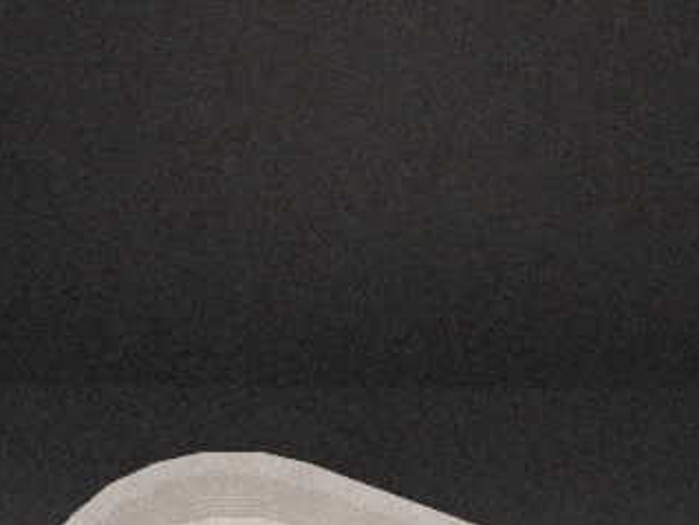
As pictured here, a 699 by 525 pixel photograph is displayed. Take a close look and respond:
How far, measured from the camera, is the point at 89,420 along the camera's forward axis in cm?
52.7

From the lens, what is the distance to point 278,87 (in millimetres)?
484

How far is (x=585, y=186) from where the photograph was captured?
0.493m

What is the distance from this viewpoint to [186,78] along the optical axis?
484mm

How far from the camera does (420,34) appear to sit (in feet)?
1.555

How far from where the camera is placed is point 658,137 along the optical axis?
0.485m
